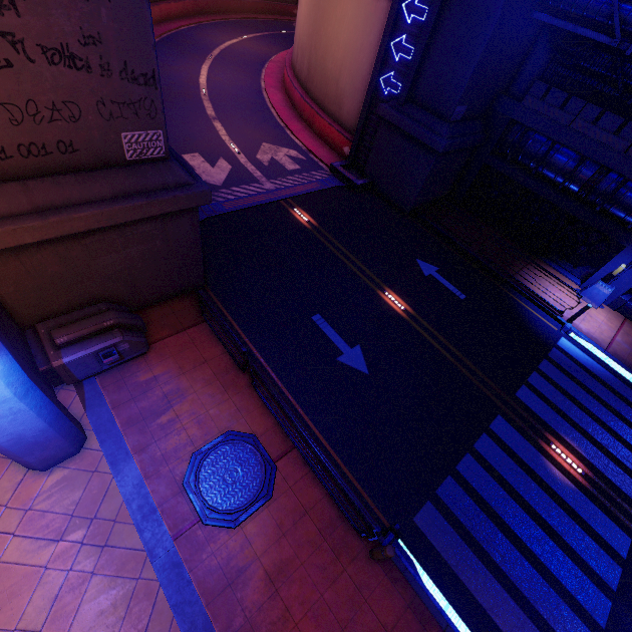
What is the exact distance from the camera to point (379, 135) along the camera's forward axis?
1766cm

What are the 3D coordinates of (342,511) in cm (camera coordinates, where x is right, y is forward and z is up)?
(66, 797, -485)

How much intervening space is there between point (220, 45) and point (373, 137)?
24.2 metres

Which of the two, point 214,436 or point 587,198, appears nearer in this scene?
point 214,436

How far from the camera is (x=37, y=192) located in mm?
6745

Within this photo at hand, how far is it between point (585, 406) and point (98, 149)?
56.7 feet

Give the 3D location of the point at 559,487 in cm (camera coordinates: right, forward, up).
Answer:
(746, 983, -525)

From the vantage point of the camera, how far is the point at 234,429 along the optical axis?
8.70 m

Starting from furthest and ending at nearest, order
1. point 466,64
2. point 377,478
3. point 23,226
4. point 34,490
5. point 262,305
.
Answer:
1. point 466,64
2. point 262,305
3. point 377,478
4. point 34,490
5. point 23,226

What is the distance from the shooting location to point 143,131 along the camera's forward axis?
7.40 metres

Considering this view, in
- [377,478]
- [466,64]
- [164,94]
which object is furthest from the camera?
[164,94]

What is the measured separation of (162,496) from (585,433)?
1362 cm

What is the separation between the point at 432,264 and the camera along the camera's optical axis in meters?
15.8

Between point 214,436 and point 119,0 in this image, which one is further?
point 214,436

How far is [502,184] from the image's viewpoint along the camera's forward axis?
18.4m

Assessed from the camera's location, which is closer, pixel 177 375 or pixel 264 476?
pixel 264 476

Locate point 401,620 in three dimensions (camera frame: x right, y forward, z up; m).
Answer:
(1.85, 6.93, -6.58)

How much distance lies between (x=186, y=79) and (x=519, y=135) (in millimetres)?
23143

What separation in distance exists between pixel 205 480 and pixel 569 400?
1301cm

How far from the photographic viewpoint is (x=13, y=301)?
774 centimetres

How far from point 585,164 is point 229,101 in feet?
72.9

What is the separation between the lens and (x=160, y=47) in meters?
27.3

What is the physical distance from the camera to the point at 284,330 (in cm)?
1139
